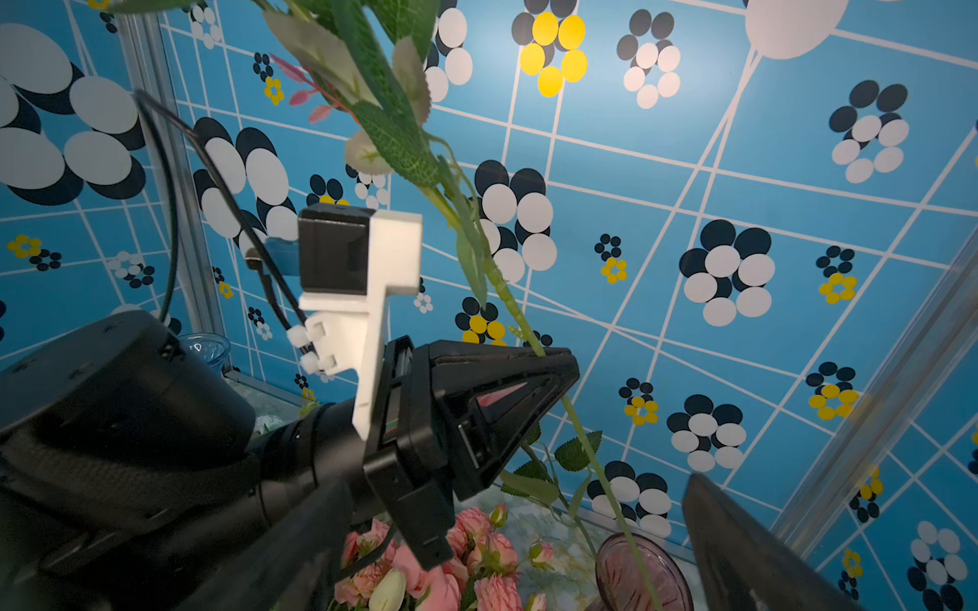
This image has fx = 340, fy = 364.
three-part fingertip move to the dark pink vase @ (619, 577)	right by 11.9 cm; down by 33.4 cm; forward by 14.6 cm
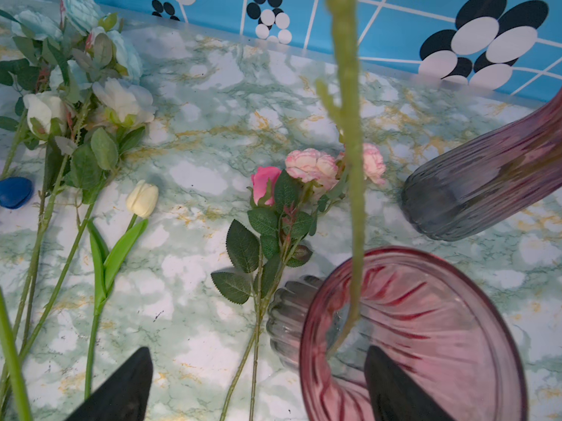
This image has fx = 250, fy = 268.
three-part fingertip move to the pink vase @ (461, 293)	right by 10.3 cm; up by 0.1 cm; forward by 3.4 cm
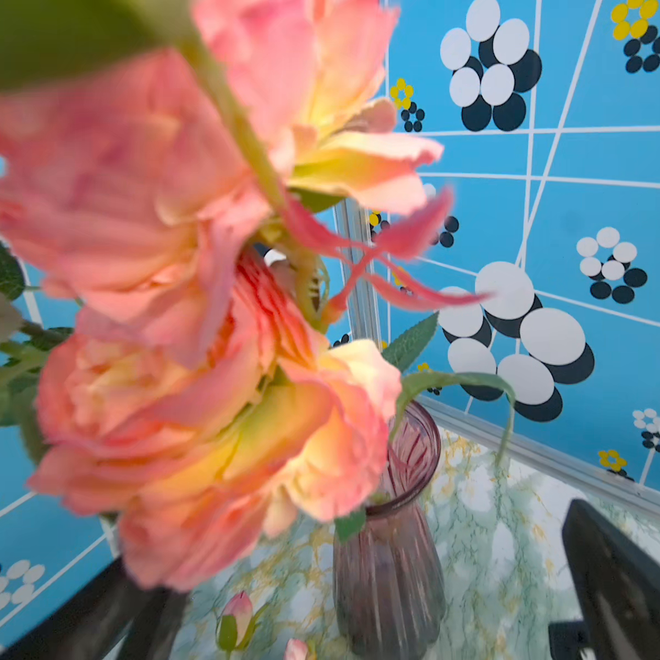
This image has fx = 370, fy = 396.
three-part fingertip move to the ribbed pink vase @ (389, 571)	right by 1.2 cm; down by 22.2 cm; forward by 11.4 cm
